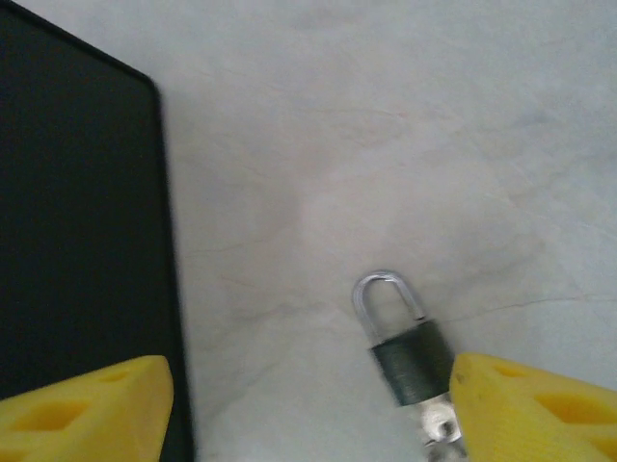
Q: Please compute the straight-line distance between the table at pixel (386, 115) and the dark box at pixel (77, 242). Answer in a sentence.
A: That's roughly 159 mm.
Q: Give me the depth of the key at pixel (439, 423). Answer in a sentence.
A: Its depth is about 169 mm.
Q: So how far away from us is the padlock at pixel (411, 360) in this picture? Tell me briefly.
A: Approximately 161 mm.
